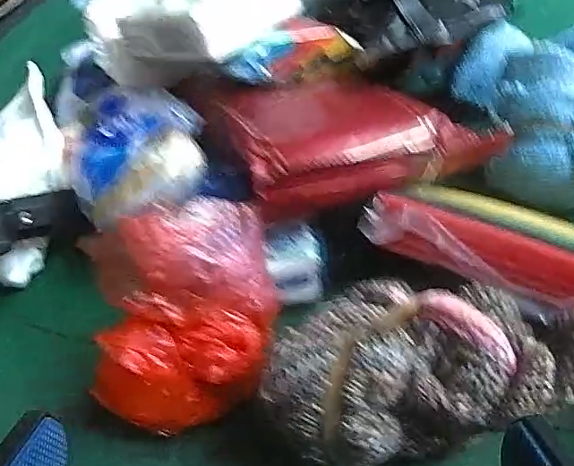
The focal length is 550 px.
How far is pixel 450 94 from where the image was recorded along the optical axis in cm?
22.2

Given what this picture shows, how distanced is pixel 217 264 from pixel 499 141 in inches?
4.25

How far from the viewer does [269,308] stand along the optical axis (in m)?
0.165

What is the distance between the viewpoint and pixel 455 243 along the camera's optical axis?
6.00 inches

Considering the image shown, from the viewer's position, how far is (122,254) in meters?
0.157

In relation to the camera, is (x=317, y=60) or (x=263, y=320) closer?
(x=263, y=320)

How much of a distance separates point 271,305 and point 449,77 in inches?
5.16

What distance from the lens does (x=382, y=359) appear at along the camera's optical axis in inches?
4.99

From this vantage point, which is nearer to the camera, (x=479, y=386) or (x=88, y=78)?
(x=479, y=386)

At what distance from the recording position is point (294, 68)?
0.218 metres

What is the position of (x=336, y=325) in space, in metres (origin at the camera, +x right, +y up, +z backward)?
(0.013, -0.023, -0.139)

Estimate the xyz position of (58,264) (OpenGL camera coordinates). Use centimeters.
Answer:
(-10.5, -1.3, -24.0)

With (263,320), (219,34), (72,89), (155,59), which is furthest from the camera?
(72,89)

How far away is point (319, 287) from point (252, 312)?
0.108 feet

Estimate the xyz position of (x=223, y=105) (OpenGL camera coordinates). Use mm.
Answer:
(-24, 50, -210)

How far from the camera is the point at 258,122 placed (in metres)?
0.192

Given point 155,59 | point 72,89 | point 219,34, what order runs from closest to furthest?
point 219,34 → point 155,59 → point 72,89

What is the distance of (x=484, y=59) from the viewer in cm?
21.0

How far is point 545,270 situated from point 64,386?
0.562 ft

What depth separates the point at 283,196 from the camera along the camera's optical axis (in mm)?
169

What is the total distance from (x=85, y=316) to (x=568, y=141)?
0.197m

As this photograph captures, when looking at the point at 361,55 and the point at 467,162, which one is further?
the point at 361,55

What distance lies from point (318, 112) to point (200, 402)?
106mm
